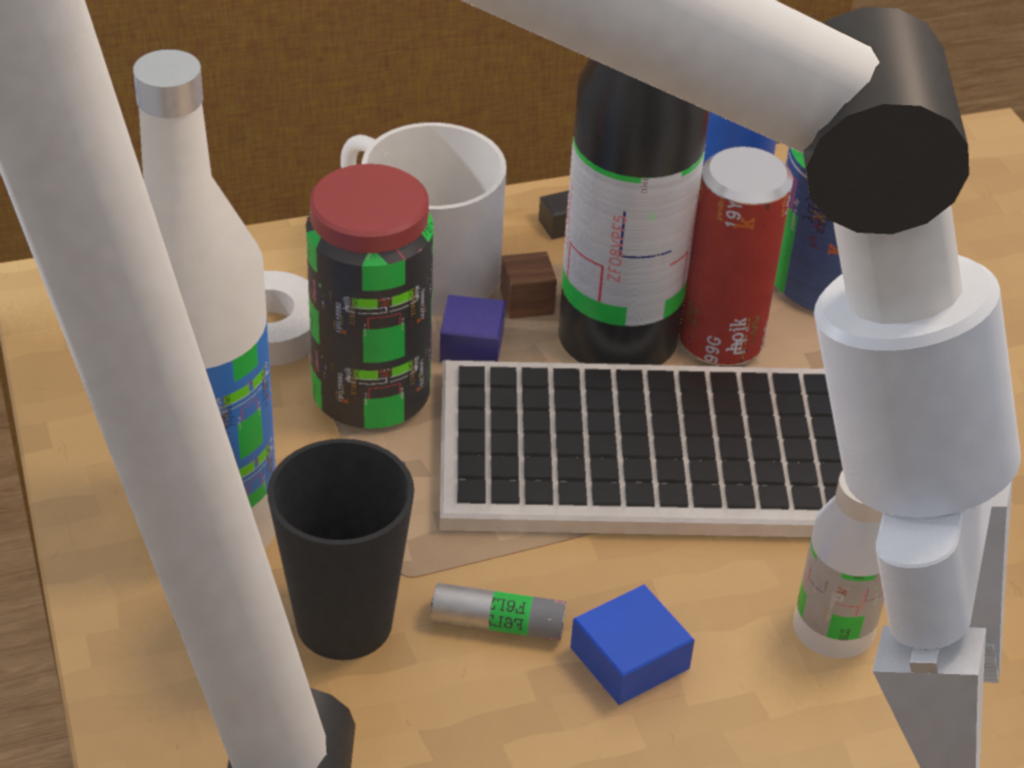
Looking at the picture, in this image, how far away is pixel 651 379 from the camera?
1.14 metres

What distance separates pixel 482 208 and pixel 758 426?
214mm

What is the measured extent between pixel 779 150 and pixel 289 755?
701mm

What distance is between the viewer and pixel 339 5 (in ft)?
4.87

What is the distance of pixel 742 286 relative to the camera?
1124 mm

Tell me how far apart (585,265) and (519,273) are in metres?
0.08

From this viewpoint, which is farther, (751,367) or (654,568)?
(751,367)

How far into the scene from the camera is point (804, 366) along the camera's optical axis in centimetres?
117.6

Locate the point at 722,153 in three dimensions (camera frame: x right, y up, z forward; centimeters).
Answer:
(12.3, 13.5, 110.9)

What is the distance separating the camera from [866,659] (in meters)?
1.01

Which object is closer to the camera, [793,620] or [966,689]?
[966,689]

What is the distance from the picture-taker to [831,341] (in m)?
0.68

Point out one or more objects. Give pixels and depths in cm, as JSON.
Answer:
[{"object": "cup", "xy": [342, 573], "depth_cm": 93.4}, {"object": "bottle", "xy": [841, 579], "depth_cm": 96.8}]

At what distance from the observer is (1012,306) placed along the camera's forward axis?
1.23 meters

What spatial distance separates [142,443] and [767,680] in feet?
1.46

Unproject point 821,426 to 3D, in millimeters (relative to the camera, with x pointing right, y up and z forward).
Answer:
(182, -25, 1113)

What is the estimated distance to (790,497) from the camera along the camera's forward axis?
1.07m

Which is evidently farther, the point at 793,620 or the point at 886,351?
the point at 793,620
